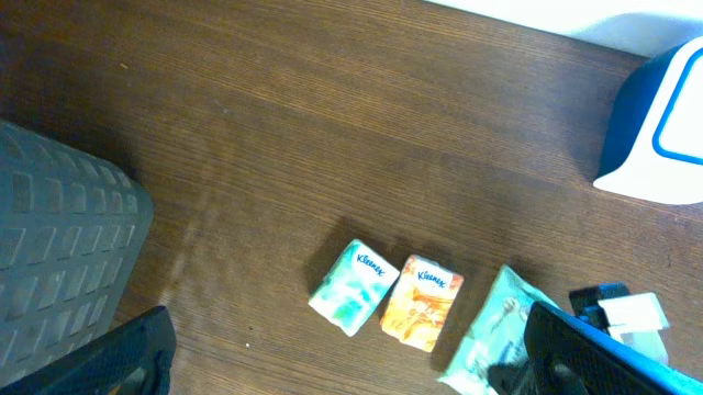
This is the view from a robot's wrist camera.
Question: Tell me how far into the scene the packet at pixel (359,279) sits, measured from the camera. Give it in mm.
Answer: It's about 329 mm away.

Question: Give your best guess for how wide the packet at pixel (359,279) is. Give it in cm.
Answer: Somewhere near 5.3 cm.

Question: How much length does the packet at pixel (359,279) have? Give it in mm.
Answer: I'd guess 75 mm.

